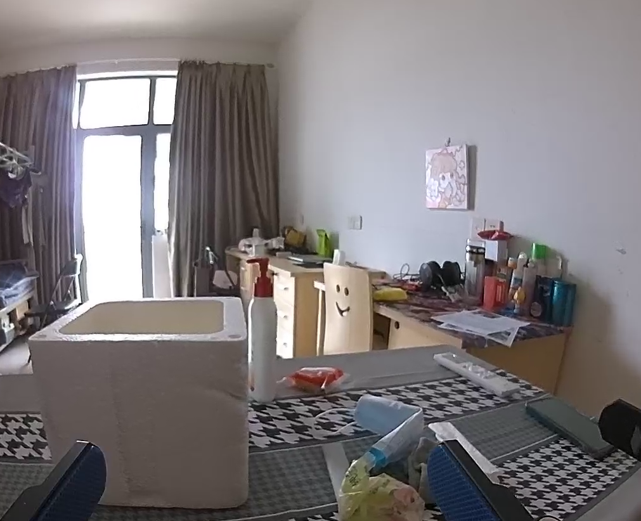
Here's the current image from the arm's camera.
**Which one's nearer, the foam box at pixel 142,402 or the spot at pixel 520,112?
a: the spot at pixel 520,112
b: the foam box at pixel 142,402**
b: the foam box at pixel 142,402

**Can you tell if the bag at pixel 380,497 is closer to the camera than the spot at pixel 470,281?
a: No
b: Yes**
b: Yes

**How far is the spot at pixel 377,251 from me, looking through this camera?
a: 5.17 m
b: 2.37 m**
b: 2.37 m

